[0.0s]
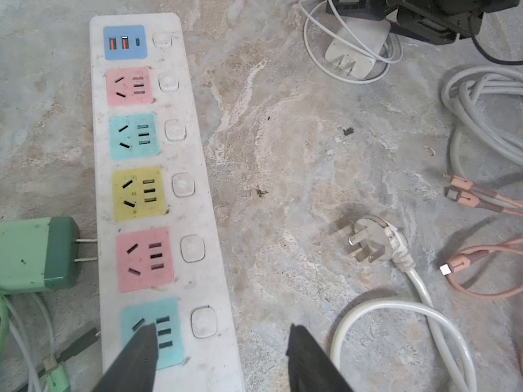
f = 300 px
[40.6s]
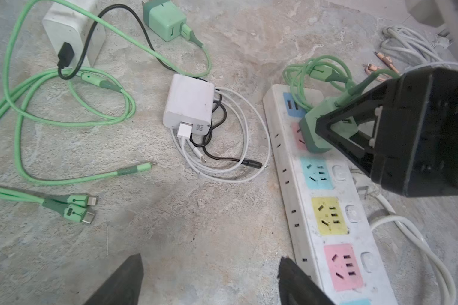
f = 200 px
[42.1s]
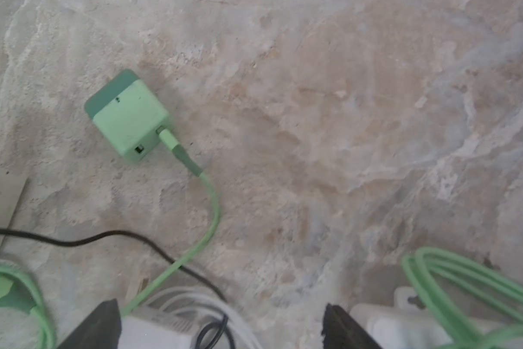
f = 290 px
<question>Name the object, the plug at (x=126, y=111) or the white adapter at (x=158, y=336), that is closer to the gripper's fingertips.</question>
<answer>white adapter</answer>
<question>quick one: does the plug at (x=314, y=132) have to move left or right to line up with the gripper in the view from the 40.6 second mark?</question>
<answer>left</answer>
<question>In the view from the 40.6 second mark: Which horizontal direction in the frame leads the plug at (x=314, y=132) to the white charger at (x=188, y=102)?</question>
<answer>left</answer>
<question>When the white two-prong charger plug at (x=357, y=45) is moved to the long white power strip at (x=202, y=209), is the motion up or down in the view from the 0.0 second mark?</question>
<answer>down</answer>
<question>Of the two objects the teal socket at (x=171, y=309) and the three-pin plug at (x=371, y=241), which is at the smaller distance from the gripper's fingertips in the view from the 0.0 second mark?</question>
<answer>teal socket</answer>
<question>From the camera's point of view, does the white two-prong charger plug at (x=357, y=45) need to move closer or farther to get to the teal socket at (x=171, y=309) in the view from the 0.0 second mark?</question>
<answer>closer</answer>
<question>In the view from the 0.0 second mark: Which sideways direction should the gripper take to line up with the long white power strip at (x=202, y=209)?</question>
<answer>left</answer>
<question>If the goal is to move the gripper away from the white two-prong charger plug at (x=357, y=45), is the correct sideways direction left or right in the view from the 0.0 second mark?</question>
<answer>left</answer>
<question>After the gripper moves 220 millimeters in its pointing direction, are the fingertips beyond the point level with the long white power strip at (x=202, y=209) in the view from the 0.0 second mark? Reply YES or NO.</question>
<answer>YES</answer>
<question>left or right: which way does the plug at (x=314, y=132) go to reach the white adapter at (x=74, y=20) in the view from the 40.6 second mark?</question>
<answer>left</answer>
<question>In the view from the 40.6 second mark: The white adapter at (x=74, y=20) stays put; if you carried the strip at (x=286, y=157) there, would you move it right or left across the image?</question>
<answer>left</answer>
